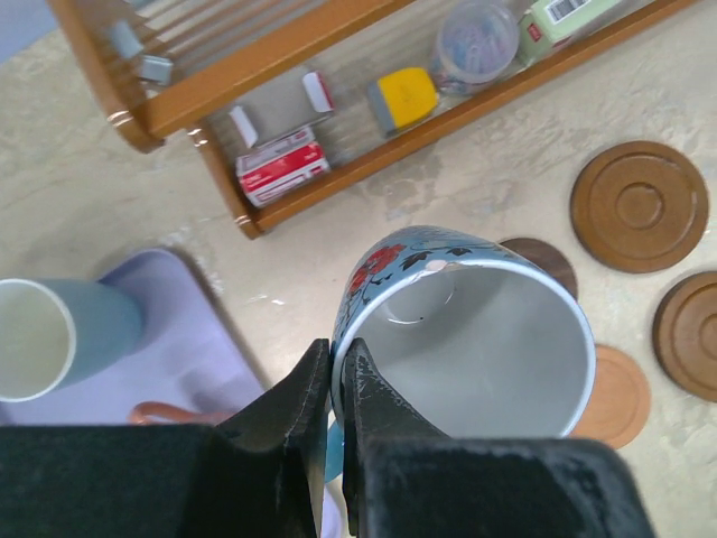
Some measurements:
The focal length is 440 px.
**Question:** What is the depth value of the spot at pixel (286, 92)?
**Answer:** 14.7 in

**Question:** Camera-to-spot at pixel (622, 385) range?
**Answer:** 14.2 in

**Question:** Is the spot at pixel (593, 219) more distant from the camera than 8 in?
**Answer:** yes

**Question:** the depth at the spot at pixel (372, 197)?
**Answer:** 15.0 in

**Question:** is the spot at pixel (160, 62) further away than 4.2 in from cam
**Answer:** yes

